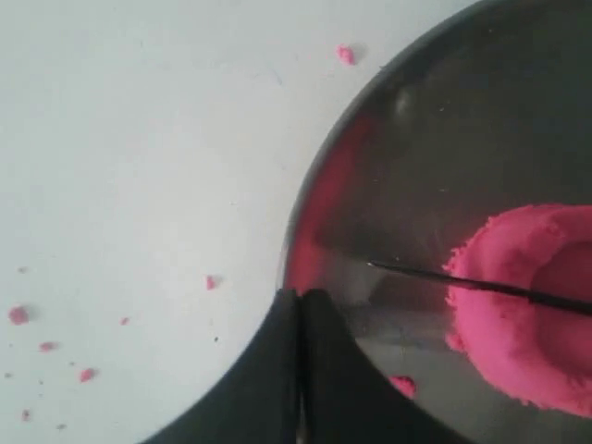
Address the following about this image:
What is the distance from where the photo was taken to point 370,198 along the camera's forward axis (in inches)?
7.29

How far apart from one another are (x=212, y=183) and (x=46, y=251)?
8.1cm

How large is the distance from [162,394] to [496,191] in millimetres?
160

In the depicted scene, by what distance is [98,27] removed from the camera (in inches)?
8.33

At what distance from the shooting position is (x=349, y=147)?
189 millimetres

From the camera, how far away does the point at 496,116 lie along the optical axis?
17.8 cm

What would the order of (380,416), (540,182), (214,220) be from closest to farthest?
(380,416)
(540,182)
(214,220)

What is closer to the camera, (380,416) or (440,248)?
(380,416)

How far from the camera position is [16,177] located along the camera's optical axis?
0.691 ft

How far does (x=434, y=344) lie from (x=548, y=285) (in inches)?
1.83

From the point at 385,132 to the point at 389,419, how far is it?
0.137m

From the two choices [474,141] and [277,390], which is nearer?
[277,390]

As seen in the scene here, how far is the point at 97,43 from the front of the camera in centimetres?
21.1

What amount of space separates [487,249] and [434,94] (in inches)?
2.50

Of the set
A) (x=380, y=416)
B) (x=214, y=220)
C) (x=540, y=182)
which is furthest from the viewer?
(x=214, y=220)

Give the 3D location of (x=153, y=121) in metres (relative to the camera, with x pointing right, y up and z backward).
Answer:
(-0.063, 0.036, -0.204)

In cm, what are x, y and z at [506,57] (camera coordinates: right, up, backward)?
(8.2, 5.5, -17.7)

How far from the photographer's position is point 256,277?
192 mm

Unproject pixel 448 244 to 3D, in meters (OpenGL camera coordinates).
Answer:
(0.060, -0.017, -0.180)

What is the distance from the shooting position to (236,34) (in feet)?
0.664

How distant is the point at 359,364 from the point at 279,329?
0.019 metres

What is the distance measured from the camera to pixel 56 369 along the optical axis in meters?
0.201

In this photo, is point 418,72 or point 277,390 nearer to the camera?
point 277,390
